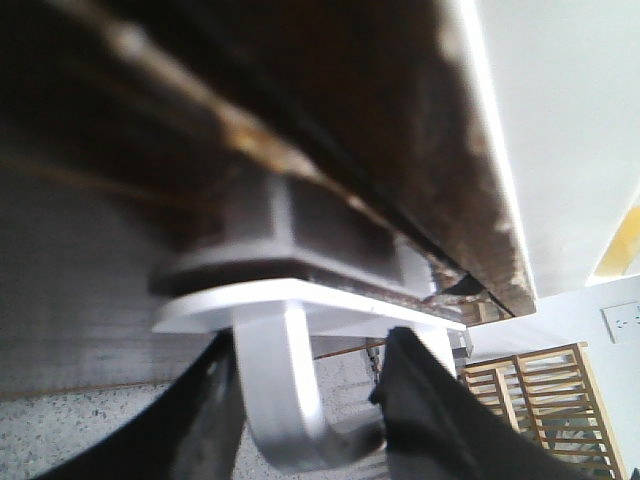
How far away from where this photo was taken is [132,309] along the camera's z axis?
86 millimetres

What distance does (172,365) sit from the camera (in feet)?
0.631

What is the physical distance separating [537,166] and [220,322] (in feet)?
0.200

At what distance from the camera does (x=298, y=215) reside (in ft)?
0.189

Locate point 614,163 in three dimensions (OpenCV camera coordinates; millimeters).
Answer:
(51, -10, 87)

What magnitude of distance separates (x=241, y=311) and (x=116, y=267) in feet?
0.084

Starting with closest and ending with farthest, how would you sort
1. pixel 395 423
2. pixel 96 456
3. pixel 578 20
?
1. pixel 578 20
2. pixel 96 456
3. pixel 395 423

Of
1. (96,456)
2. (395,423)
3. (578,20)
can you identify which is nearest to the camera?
(578,20)

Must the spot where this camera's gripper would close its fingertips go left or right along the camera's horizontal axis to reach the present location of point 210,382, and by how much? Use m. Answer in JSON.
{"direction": "left", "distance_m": 0.019}

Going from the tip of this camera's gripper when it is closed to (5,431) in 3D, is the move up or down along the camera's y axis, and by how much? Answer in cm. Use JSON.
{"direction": "down", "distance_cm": 5.5}

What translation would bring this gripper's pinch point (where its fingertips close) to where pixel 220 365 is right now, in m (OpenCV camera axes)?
(-0.018, -0.006, -0.025)

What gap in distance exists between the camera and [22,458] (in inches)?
8.22

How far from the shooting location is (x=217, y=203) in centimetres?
5.0

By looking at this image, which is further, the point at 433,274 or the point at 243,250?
the point at 433,274

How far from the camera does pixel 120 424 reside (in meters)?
0.259

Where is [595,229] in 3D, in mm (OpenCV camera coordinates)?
(76, 3, 138)

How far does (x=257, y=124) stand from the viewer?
3.7cm

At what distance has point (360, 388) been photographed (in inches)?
23.60

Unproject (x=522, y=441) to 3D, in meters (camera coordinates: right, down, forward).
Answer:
(0.029, 0.032, 0.071)

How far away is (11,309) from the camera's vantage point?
7.1cm

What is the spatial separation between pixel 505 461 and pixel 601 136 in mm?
48

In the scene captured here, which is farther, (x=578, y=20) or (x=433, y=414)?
(x=433, y=414)

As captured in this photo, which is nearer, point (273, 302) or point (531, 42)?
point (531, 42)

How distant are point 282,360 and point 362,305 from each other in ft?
0.079

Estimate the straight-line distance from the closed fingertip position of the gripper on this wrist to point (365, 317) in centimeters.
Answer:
1.6

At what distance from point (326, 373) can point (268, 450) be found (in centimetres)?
44.3

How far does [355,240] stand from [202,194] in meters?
0.030
